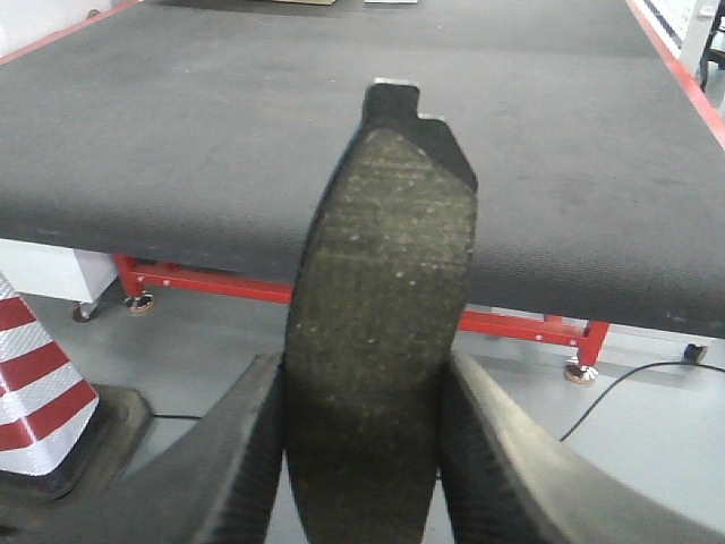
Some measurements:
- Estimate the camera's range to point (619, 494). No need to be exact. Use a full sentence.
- The estimated depth of point (619, 494) from the camera is 71 millimetres.
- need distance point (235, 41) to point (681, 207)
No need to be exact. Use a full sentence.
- Point (235, 41) and point (681, 207) sit about 885 millimetres from each other.
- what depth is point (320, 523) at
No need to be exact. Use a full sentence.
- Point (320, 523) sits 123 millimetres from the camera.
